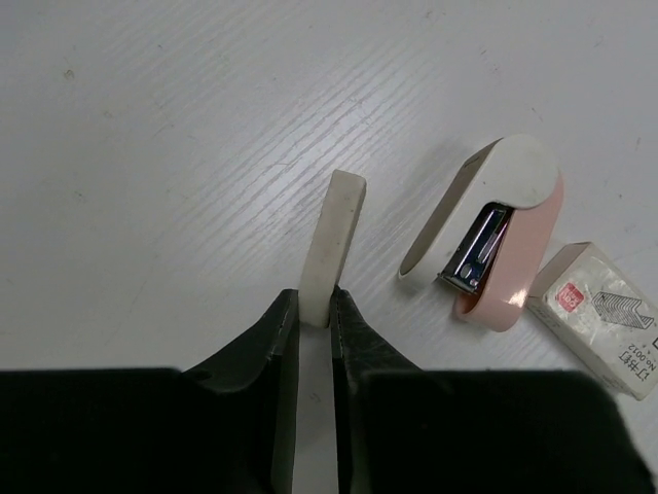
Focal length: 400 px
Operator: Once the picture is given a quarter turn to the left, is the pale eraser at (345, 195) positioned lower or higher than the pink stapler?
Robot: lower
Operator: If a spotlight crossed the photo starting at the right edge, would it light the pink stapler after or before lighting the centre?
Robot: before
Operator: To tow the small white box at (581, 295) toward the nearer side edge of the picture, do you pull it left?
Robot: no
